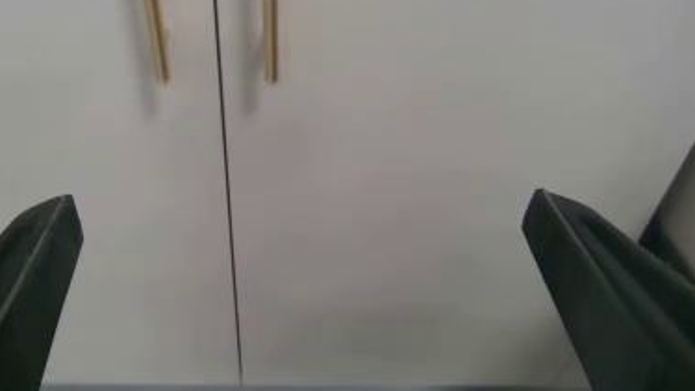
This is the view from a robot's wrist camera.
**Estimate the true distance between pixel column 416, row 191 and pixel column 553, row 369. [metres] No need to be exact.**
0.35 metres

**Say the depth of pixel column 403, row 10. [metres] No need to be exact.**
0.41 metres

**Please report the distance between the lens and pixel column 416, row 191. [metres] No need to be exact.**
0.52 metres

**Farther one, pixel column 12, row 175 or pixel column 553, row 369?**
pixel column 553, row 369

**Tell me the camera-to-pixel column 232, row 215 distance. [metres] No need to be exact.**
0.51 metres

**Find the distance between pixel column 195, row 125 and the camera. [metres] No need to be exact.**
0.45 metres

